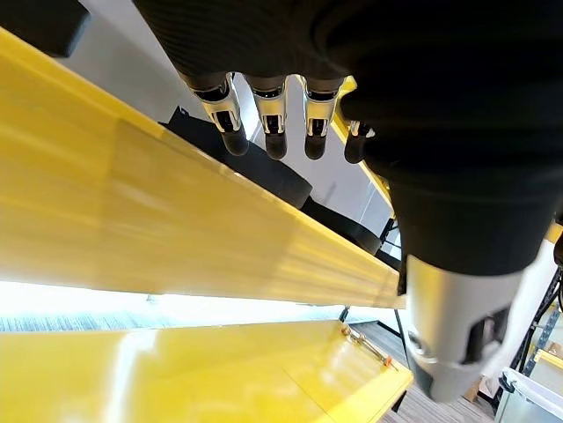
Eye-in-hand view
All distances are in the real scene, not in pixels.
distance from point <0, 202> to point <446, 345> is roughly 12.5 centimetres
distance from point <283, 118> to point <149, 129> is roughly 9.4 centimetres
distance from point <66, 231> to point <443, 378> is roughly 12.2 centimetres
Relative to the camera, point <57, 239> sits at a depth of 8.6 centimetres.
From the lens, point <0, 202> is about 7.3 centimetres away.
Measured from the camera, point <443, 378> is 8.0 centimetres away.
